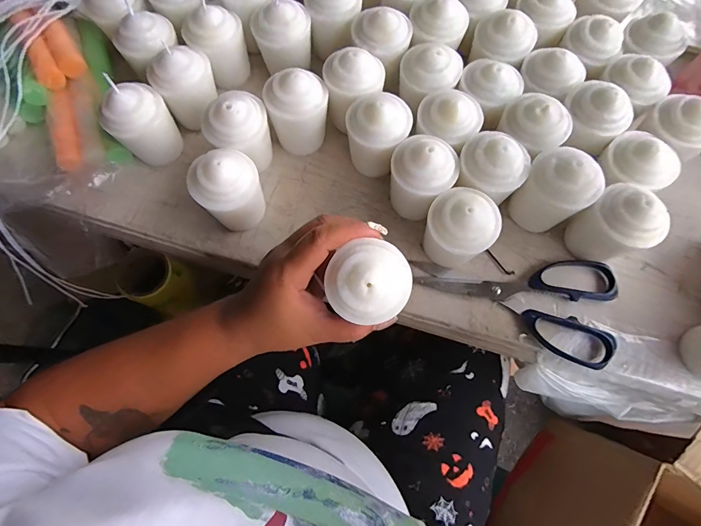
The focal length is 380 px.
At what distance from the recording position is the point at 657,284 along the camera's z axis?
0.35m

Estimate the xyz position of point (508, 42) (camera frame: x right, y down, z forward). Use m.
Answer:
(0.150, -0.209, 0.362)

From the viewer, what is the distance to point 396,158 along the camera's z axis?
0.32 meters

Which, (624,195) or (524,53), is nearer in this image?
(624,195)

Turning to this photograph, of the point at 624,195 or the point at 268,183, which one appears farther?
the point at 268,183

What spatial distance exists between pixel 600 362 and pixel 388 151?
0.26m

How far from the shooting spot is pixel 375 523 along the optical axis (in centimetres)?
22.1

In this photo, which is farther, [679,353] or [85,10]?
[85,10]

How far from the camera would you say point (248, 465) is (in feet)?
0.78

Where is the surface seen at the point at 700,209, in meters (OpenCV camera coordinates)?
(0.349, -0.053, 0.376)

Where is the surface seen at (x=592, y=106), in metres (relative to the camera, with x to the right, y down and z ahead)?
(0.210, -0.135, 0.329)

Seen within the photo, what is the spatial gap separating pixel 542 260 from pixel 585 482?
0.28m

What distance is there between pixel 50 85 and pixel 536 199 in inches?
18.83

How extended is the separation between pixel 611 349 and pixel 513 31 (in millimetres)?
301

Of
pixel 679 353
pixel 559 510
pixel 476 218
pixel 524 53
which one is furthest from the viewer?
pixel 559 510

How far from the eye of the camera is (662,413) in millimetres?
403

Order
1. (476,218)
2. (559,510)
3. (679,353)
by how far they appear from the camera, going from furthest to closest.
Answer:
(559,510) > (679,353) > (476,218)

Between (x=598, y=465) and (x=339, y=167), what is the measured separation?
0.44 m

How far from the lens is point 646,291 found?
344 mm

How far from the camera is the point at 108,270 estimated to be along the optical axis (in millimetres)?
632

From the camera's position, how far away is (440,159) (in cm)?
30.7

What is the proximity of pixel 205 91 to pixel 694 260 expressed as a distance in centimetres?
49.2

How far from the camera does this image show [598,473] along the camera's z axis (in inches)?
16.51
